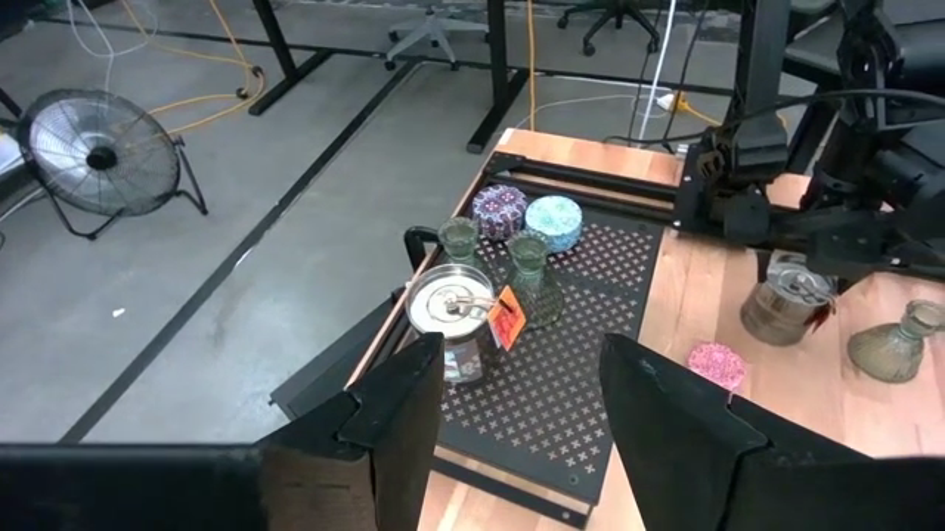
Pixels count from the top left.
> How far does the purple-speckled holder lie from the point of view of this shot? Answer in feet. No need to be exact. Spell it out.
two feet
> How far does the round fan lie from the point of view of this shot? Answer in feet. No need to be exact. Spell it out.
six feet
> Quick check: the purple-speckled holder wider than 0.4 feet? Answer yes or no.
no
